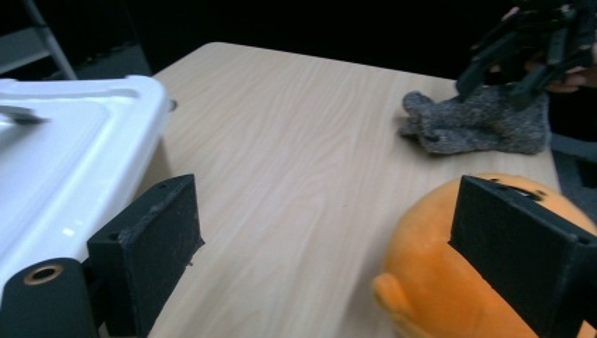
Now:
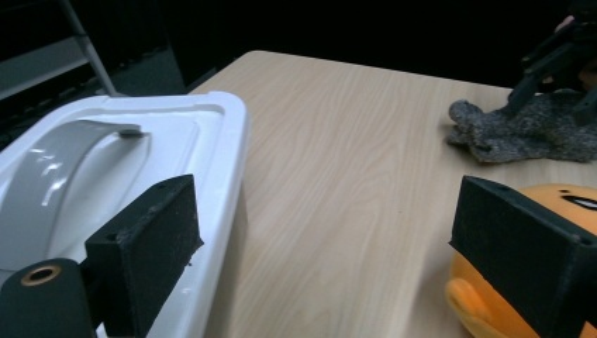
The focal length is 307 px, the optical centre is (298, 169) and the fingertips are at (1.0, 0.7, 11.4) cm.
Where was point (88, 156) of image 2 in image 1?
out of view
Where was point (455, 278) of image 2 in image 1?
[383, 273]
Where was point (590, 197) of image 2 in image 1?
[523, 188]
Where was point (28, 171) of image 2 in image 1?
out of view
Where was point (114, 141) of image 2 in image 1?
[8, 128]
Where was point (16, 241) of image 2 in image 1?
out of view
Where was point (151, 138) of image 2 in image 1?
[51, 125]
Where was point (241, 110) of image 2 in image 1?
[158, 95]
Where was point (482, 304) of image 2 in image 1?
[404, 300]
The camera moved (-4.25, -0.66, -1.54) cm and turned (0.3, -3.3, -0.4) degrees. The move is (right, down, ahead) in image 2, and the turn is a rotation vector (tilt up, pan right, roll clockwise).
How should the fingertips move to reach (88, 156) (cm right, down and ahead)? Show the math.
Same point in image 1: out of view, so can't triangulate
Depth by eye ≈ 19.1 cm
Right of the camera = (x − centre x) × depth ÷ focal length = (88 − 298) × 19.1 ÷ 307 = -13.1 cm
Down from the camera = (y − centre y) × depth ÷ focal length = (156 − 169) × 19.1 ÷ 307 = -0.8 cm
From the fingertips = (right, down, depth) − fingertips = (-13.1, -0.8, 19.1) − (1.0, 0.7, 11.4) = (-14.1, -1.5, 7.7) cm
Between the fingers? no
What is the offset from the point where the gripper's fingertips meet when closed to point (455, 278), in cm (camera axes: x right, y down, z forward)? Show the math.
Same point in image 1: (383, 273)
Lens distortion: small
With the camera's turn undone = (383, 273) rotated by (-0.3, 3.3, 0.4) degrees = (402, 277)
Parallax in x = 402 − 455 = -53 px
Pixels from centre = 402 − 298 = 104 px
Depth = (focal length × move right − pixels from centre × move ahead) ÷ parallax = (307 × (-4.25) − 104 × (-1.54)) ÷ (-53) = (-1304.75 − (-160.16)) ÷ (-53) = -1144.59 ÷ (-53) = 21.6 cm
Right of the camera = (x − centre x) × depth ÷ focal length = (455 − 298) × 21.6 ÷ 307 = 11.0 cm
Down from the camera = (y − centre y) × depth ÷ focal length = (278 − 169) × 21.6 ÷ 307 = 7.7 cm
From the fingertips = (right, down, depth) − fingertips = (11.0, 7.7, 21.6) − (1.0, 0.7, 11.4) = (10.0, 7.0, 10.2) cm
Between the fingers? no
